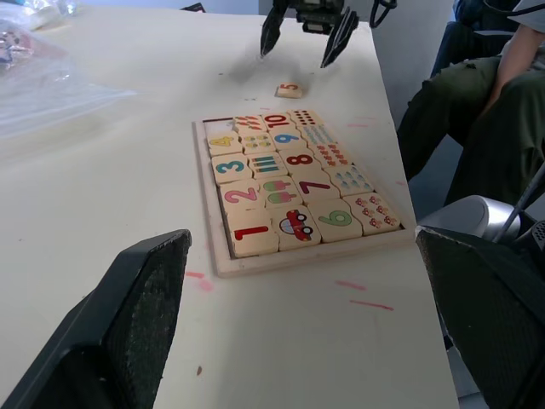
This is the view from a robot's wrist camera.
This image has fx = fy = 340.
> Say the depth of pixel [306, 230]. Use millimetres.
Roughly 214 millimetres.
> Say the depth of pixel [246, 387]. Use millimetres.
Roughly 142 millimetres.
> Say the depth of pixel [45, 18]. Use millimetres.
Roughly 598 millimetres.
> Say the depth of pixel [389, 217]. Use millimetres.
Roughly 227 millimetres.
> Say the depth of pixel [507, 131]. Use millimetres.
Roughly 819 millimetres.
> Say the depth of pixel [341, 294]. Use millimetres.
Roughly 182 millimetres.
